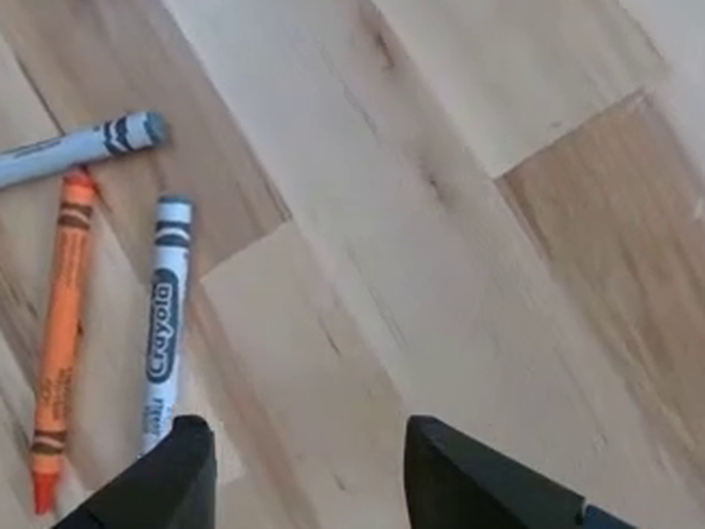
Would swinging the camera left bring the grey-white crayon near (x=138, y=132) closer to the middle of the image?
yes
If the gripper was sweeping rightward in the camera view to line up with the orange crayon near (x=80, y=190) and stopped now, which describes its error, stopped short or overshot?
overshot
